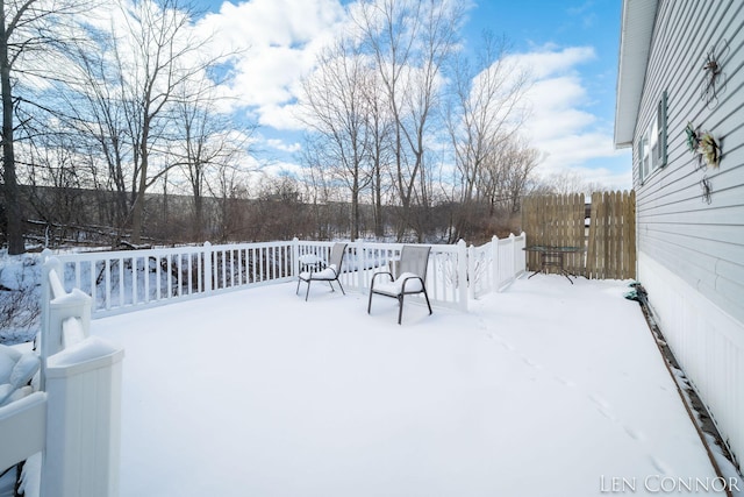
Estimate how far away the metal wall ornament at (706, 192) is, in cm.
244.5
